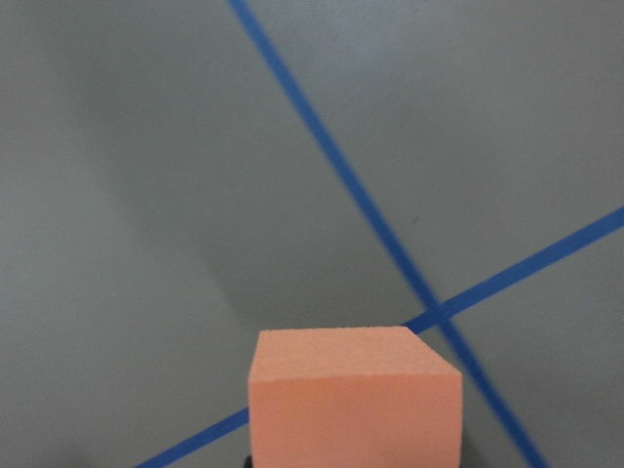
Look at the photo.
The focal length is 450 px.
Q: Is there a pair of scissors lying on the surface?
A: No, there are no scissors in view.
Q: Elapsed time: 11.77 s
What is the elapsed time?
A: 11.77 s
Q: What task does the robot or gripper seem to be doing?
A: It seems to be picking up or placing a block.
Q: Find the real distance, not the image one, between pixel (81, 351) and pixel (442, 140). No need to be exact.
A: Approximately 28 cm
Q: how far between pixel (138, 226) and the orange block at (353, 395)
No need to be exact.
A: Approximately 22 cm
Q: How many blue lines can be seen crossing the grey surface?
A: Two blue lines can be seen.
